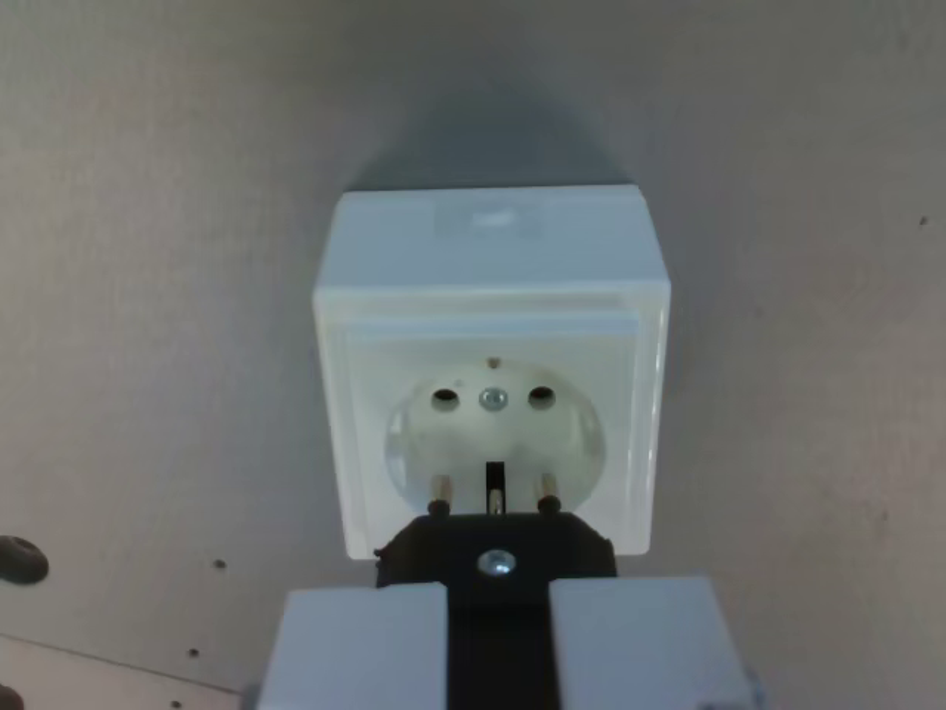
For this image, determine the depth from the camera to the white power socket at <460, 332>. Estimated at 148 millimetres.
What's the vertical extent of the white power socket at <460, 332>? It's 51 millimetres tall.
